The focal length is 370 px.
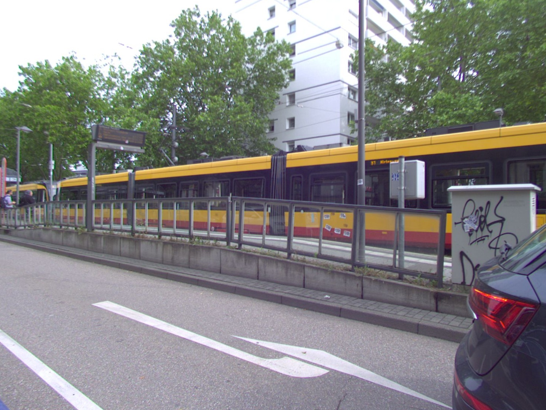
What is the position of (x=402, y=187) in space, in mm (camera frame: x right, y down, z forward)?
(1737, -224, 5011)

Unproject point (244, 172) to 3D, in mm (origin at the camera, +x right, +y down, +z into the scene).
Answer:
(-1142, -1293, 15161)

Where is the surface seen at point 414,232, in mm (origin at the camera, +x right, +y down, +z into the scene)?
(3994, 757, 10576)

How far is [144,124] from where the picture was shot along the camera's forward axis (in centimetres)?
3482

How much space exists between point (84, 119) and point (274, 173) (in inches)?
1545

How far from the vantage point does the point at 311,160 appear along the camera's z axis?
42.5ft

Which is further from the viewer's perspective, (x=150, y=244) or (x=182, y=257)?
(x=150, y=244)

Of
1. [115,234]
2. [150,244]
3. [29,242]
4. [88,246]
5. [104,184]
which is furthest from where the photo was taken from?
[104,184]

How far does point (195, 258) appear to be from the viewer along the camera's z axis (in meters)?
7.62

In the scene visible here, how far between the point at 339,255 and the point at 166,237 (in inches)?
162

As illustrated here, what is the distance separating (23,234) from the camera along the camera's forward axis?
49.5 ft

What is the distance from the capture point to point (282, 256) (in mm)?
6248

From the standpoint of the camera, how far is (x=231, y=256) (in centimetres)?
684

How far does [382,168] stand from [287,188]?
3658 mm

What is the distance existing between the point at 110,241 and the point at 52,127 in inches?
1367

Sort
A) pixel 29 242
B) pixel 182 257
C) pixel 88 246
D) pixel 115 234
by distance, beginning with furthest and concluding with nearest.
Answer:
pixel 29 242
pixel 88 246
pixel 115 234
pixel 182 257

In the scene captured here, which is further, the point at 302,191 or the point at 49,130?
the point at 49,130

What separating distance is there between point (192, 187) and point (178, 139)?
76.8ft

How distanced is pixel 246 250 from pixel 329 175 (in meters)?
6.38

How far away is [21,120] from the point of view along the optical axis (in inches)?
1893

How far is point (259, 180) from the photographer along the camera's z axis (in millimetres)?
14642

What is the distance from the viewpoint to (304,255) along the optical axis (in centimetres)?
597

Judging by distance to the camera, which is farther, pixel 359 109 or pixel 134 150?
pixel 134 150
